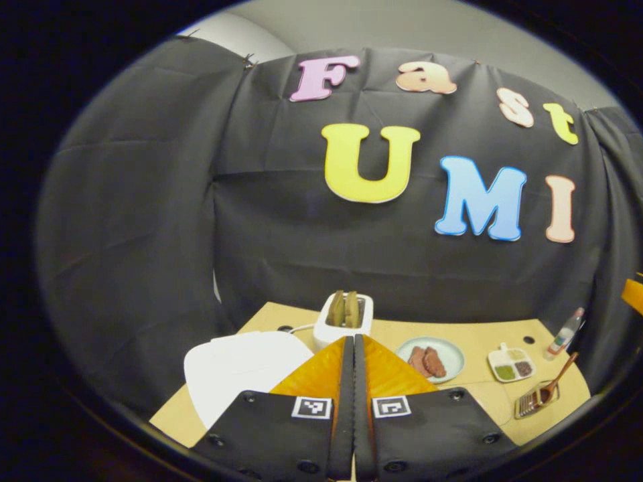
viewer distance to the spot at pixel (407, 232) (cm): 70.4
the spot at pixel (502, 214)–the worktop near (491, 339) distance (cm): 53.2
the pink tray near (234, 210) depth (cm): not found
